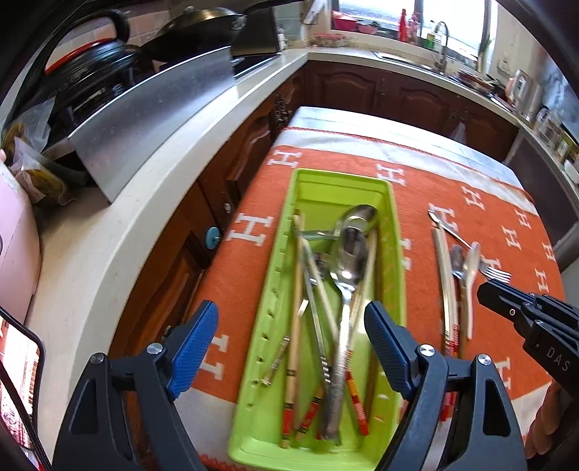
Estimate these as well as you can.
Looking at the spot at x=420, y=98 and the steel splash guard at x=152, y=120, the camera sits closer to the steel splash guard at x=152, y=120.
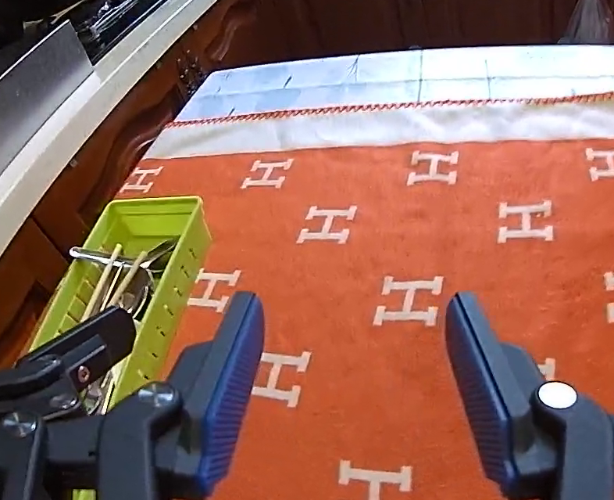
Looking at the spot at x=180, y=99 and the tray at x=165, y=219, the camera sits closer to the tray at x=165, y=219.
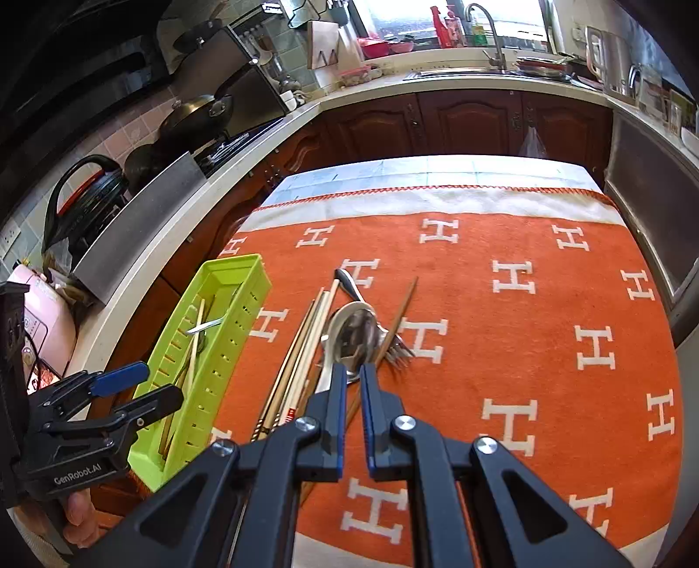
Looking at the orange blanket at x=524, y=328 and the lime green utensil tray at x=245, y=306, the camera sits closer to the orange blanket.
